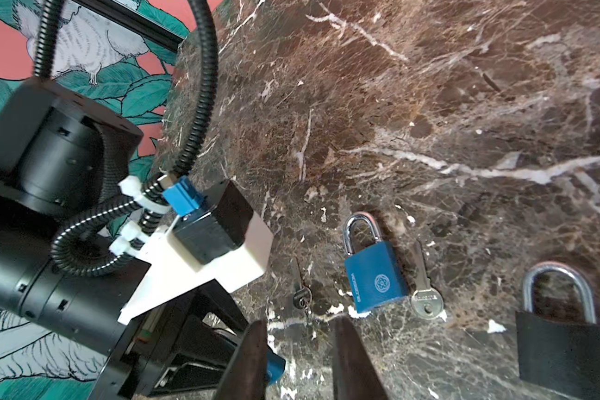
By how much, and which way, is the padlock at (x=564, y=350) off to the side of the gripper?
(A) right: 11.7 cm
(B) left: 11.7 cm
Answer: A
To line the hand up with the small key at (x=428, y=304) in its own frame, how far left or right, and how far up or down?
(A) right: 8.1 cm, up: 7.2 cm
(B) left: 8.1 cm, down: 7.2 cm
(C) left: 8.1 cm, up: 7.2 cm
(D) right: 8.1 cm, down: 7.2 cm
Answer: D
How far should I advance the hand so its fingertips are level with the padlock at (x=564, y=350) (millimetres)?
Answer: 22 mm
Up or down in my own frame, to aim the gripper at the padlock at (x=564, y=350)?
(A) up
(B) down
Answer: B
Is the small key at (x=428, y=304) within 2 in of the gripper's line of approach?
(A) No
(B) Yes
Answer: A
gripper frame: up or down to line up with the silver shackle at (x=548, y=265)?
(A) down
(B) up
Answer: A
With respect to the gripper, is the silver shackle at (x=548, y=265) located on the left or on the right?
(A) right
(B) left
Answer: A
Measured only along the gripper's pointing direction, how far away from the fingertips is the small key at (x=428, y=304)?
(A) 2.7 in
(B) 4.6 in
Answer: A
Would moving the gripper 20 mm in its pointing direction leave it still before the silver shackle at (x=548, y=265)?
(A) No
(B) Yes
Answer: B
